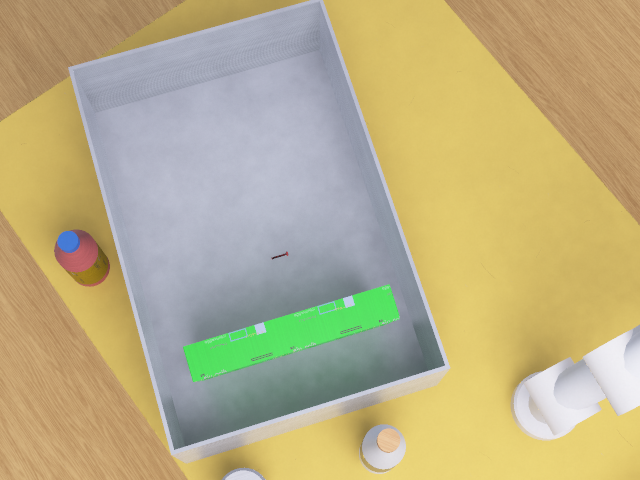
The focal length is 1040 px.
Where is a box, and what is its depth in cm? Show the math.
Location: (291, 333)
Opposite edges: (188, 365), (394, 302)
Apparent span = sqrt((394 - 188)**2 + (365 - 302)**2) = 215 px
Physical span ~ 29.4 cm
Depth = focal length * physical span / apparent span = 1040 * 29.4 / 215 = 142.2 cm
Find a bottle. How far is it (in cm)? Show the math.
Location: (82, 257)
Opposite edges: (66, 271), (97, 244)
Apparent span = sqrt((97 - 66)**2 + (271 - 244)**2) = 41 px
Physical span ~ 6.0 cm
Depth = focal length * physical span / apparent span = 1040 * 6.0 / 41 = 152.2 cm
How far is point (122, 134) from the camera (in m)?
1.71
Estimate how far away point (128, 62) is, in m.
1.59
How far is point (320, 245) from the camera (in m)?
1.66
